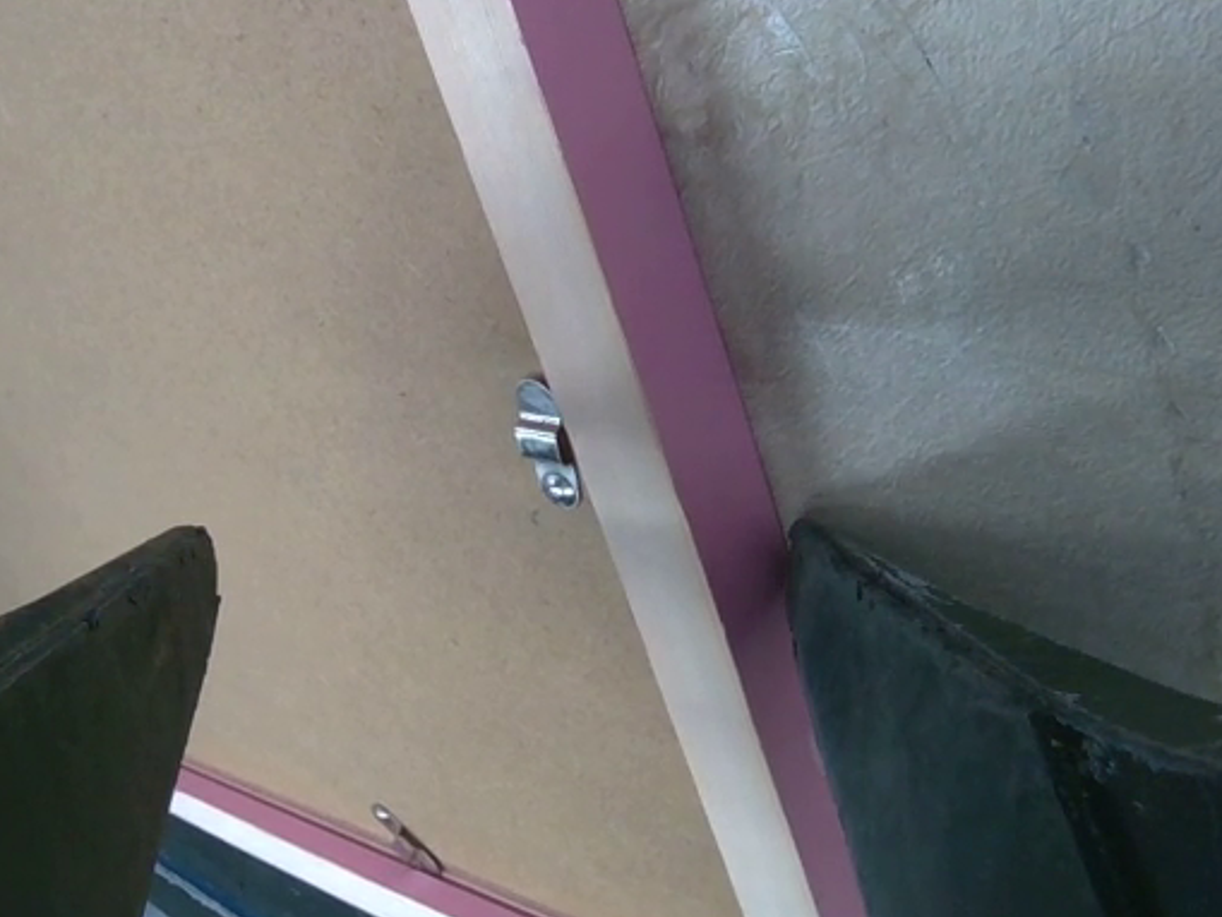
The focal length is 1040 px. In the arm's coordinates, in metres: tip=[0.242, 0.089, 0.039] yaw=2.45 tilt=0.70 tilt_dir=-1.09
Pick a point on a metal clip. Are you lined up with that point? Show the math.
Metal clip: at (538, 438)
Spot straight below the gripper: (575, 468)
Gap right in the image: about -0.008 m
Gap up in the image: about 0.003 m
Image right, in the arm's axes = (cos(yaw), sin(yaw)) = (cos(2.45), sin(2.45)) = (-0.770, 0.638)
Image up, in the arm's axes = (-sin(yaw), cos(yaw)) = (-0.638, -0.770)
Move = gap right * image right + gap up * image up = -0.008 * (-0.770, 0.638) + 0.003 * (-0.638, -0.770) = (0.004, -0.007) m
Goal = tip + move = (0.242, 0.089) + (0.004, -0.007) = (0.246, 0.082) m
Length of the move = sqrt(0.004^2 + (-0.007)^2) = 0.008 m
Lined up (within 0.02 m)? 0.008 < 0.02, so yes
